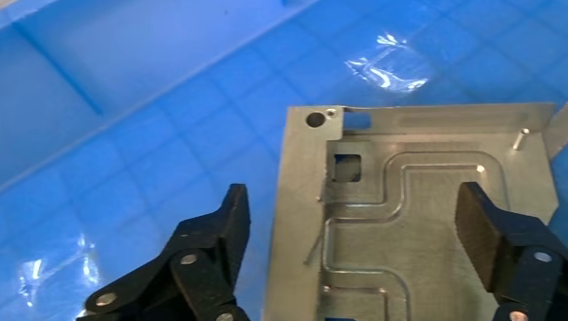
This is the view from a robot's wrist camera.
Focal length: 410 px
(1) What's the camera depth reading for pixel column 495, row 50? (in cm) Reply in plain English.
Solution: By my estimate, pixel column 495, row 50 is 24.7 centimeters from the camera.
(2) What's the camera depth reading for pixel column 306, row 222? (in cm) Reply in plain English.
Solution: By my estimate, pixel column 306, row 222 is 18.2 centimeters from the camera.
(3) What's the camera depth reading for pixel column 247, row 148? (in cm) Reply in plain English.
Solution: By my estimate, pixel column 247, row 148 is 24.9 centimeters from the camera.
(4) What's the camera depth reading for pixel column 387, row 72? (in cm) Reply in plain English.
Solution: By my estimate, pixel column 387, row 72 is 25.7 centimeters from the camera.
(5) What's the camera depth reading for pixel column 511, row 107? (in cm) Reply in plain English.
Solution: By my estimate, pixel column 511, row 107 is 19.5 centimeters from the camera.
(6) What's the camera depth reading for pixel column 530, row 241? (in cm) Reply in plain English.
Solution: By my estimate, pixel column 530, row 241 is 11.2 centimeters from the camera.
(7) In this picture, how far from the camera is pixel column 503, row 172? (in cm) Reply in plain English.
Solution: Along the camera's viewing axis, pixel column 503, row 172 is 18.9 centimeters out.
